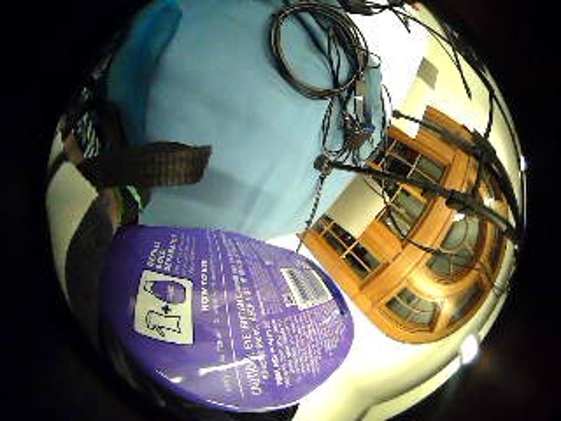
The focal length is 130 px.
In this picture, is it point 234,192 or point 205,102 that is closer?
point 205,102

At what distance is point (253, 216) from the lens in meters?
0.246

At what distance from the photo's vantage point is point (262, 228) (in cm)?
28.7

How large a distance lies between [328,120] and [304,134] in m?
0.057

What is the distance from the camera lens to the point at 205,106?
0.103 meters

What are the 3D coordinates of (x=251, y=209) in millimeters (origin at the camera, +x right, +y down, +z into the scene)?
(-59, 12, 232)

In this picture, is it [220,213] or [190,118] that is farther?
[220,213]

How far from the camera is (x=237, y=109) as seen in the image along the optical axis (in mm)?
123

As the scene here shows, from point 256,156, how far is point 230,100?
0.080 m

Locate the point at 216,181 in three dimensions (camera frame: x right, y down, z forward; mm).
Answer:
(-91, -28, 163)

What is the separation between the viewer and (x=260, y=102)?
0.130 metres

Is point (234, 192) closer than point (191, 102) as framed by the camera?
No

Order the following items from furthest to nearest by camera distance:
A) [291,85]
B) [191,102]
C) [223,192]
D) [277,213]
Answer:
1. [277,213]
2. [223,192]
3. [291,85]
4. [191,102]

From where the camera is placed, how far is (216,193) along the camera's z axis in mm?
173

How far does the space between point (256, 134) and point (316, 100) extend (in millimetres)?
106

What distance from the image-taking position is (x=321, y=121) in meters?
0.195

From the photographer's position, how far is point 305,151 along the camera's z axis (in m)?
0.220

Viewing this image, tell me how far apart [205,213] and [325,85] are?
263 mm

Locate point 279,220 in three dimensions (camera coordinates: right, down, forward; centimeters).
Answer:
(-1.2, 4.0, 30.3)

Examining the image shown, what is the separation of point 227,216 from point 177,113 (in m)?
0.164

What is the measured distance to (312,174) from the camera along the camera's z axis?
27.0 cm

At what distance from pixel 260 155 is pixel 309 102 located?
4.18 inches

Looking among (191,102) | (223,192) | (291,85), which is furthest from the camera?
(223,192)
